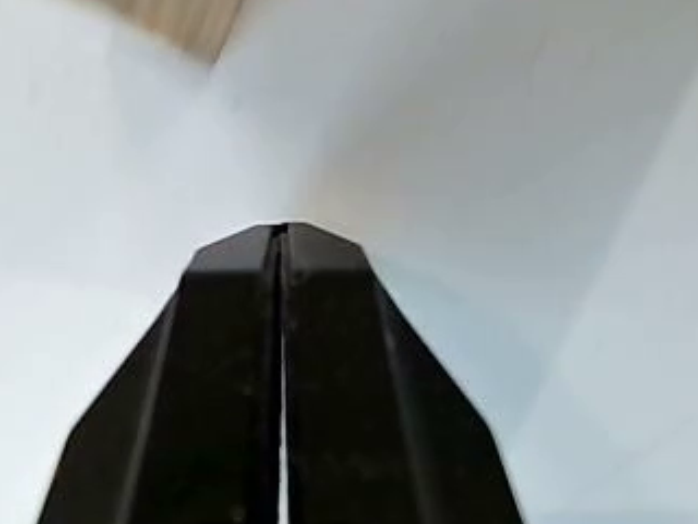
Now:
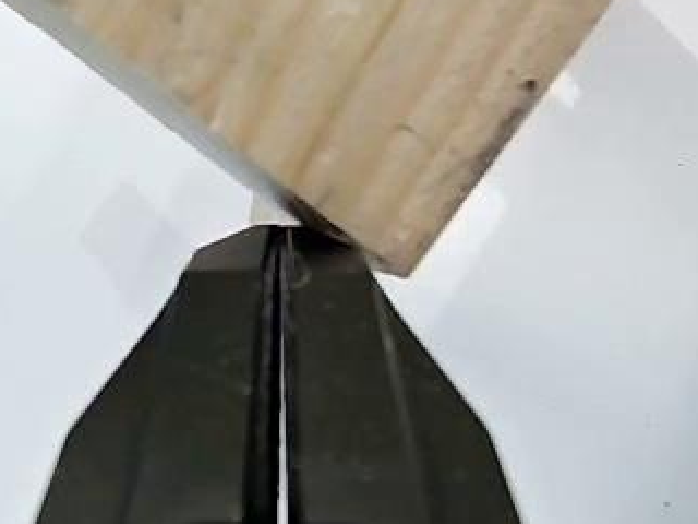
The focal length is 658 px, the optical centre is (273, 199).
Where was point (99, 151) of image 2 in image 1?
out of view
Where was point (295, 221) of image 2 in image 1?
on the gripper
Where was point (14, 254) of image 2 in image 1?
out of view
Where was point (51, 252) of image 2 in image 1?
out of view
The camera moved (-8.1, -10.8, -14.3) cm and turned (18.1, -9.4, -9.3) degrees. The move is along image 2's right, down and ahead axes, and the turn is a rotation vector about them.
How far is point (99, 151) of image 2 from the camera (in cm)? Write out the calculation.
In image 1: out of view, so can't triangulate
Depth ≈ 39.9 cm
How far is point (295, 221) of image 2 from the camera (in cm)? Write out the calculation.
In image 1: it moves with the camera, so can't triangulate
Depth ≈ 9.8 cm
